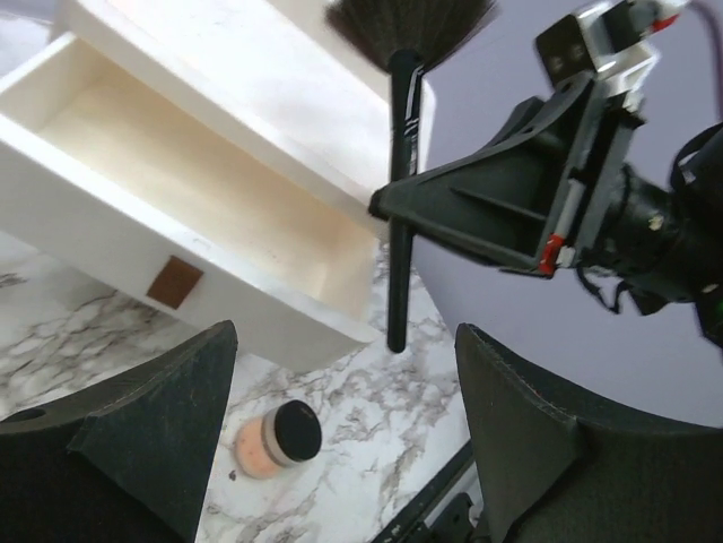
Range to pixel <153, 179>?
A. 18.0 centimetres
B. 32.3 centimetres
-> B
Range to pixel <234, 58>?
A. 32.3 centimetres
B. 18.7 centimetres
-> A
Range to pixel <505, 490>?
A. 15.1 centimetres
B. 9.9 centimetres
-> B
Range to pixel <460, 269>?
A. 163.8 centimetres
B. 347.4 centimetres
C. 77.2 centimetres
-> C
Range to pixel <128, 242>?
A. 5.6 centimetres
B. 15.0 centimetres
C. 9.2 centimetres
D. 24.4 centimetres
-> D
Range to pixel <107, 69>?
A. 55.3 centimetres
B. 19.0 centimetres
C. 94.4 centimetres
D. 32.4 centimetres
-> D
